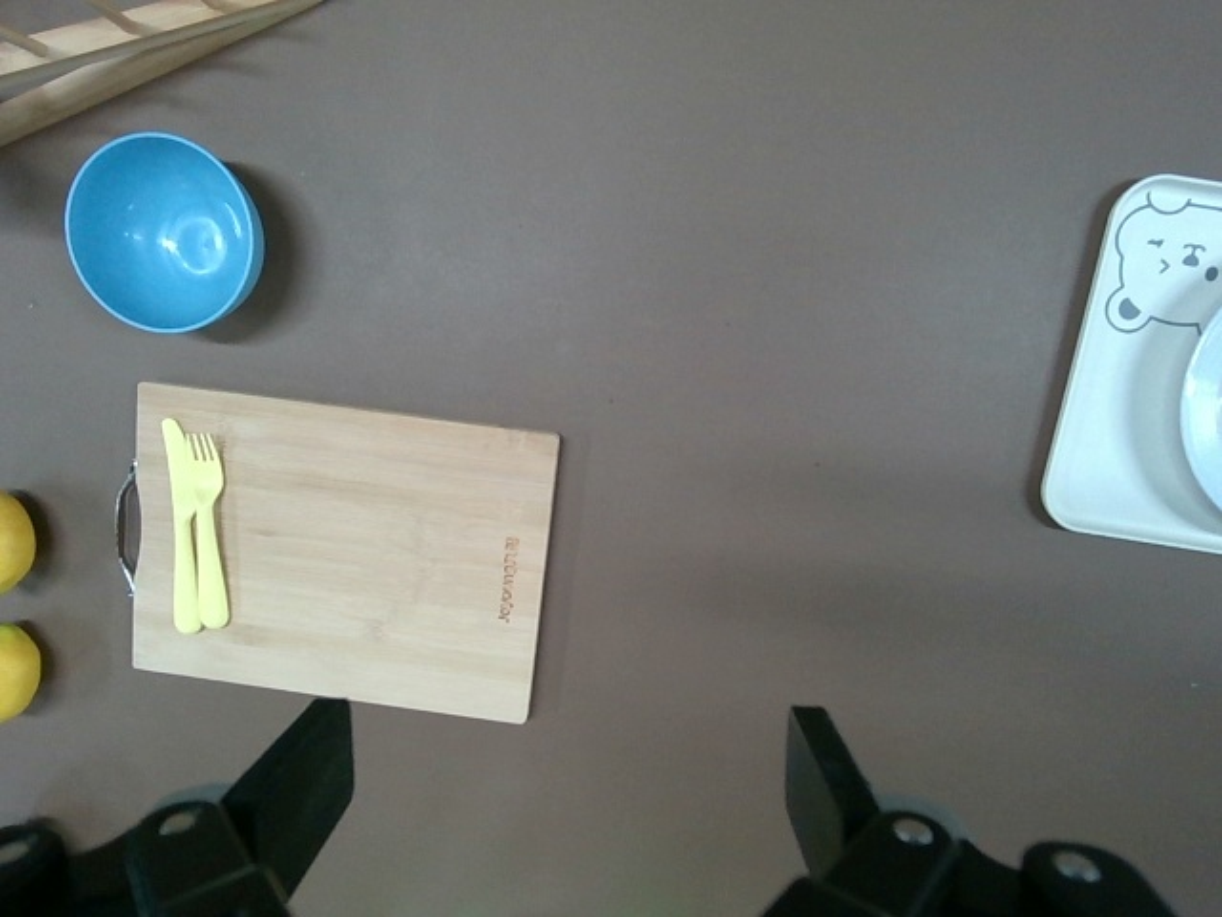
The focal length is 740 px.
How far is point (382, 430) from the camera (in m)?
0.57
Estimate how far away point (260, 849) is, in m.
0.11
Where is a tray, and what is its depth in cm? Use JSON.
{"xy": [1117, 478], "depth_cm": 56.0}
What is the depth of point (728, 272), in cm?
55.4
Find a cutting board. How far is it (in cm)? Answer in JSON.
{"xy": [384, 535], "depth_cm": 58.0}
